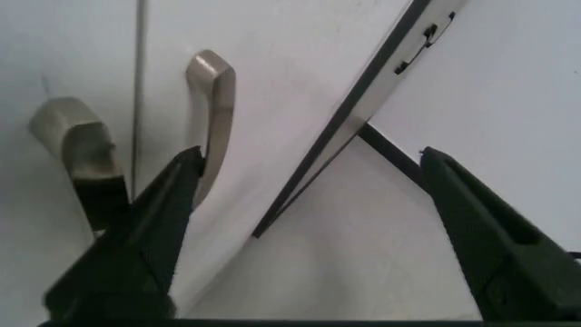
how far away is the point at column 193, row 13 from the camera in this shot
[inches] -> 4.2
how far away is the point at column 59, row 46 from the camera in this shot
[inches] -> 3.0
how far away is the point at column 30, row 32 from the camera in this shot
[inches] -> 2.7
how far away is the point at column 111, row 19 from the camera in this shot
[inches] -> 3.3
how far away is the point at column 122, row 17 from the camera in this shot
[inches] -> 3.4
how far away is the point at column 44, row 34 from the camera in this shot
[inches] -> 2.8
